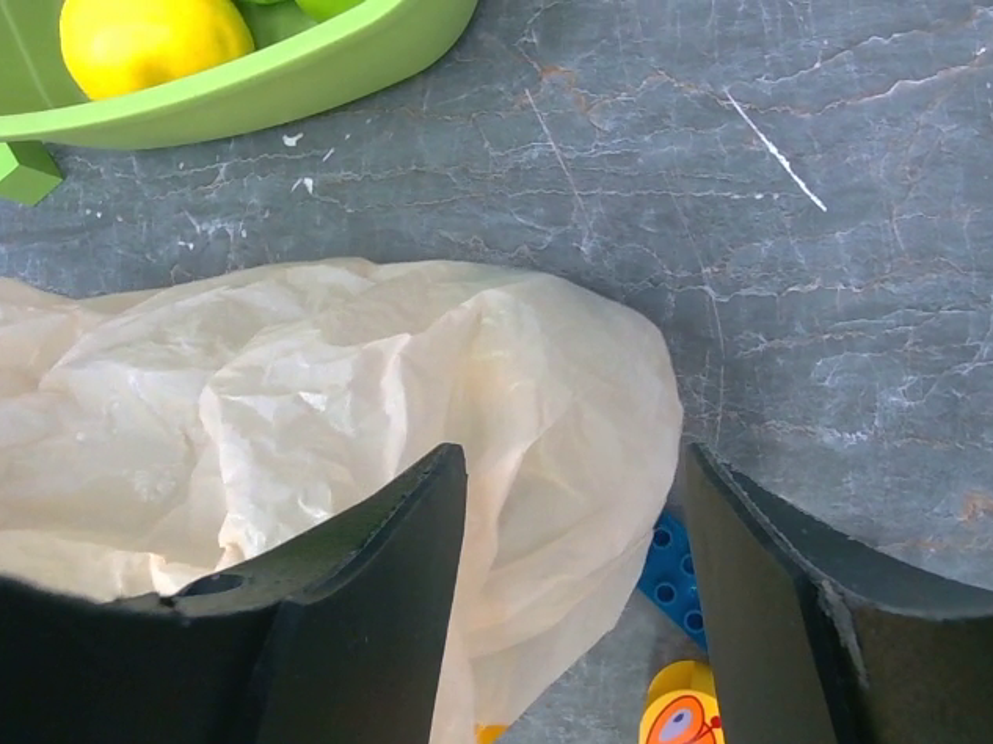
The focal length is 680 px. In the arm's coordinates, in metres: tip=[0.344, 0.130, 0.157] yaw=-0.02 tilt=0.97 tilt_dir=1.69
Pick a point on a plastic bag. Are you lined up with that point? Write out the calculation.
Plastic bag: at (156, 424)
Spot straight below the gripper: (621, 448)
Error right in the picture ≈ -0.137 m
Error up in the picture ≈ 0.007 m
Picture right, in the arm's axes = (cos(yaw), sin(yaw)) = (cos(-0.02), sin(-0.02)) = (1.000, -0.020)
Picture up, in the arm's axes = (-sin(yaw), cos(yaw)) = (0.020, 1.000)
Move = error right * picture right + error up * picture up = -0.137 * (1.000, -0.020) + 0.007 * (0.020, 1.000) = (-0.137, 0.010) m
New position = tip + move = (0.344, 0.130) + (-0.137, 0.010) = (0.207, 0.140) m
Distance to move = sqrt((-0.137)^2 + 0.010^2) = 0.137 m
Lined up (within 0.02 m)? 0.137 >= 0.02, so no
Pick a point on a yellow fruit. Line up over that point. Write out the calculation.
Yellow fruit: at (137, 43)
Spot straight below the gripper: (621, 448)
Error right in the picture ≈ -0.204 m
Error up in the picture ≈ 0.167 m
Picture right, in the arm's axes = (cos(yaw), sin(yaw)) = (cos(-0.02), sin(-0.02)) = (1.000, -0.020)
Picture up, in the arm's axes = (-sin(yaw), cos(yaw)) = (0.020, 1.000)
Move = error right * picture right + error up * picture up = -0.204 * (1.000, -0.020) + 0.167 * (0.020, 1.000) = (-0.201, 0.171) m
New position = tip + move = (0.344, 0.130) + (-0.201, 0.171) = (0.143, 0.301) m
Distance to move = sqrt((-0.201)^2 + 0.171^2) = 0.264 m
Lined up before moving (within 0.02 m)? 0.264 >= 0.02, so no
